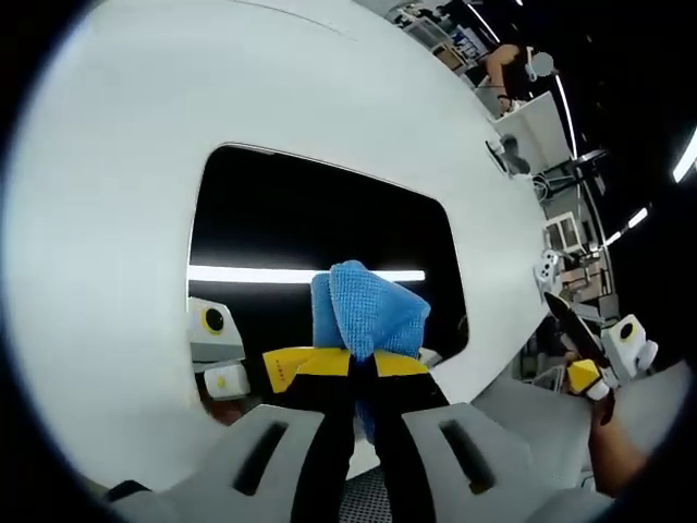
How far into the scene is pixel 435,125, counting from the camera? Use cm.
33.1

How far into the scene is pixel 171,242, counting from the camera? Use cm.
9.4

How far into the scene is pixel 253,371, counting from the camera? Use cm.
10.0

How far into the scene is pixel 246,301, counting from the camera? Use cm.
11.0

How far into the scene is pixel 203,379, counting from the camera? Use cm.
8.4

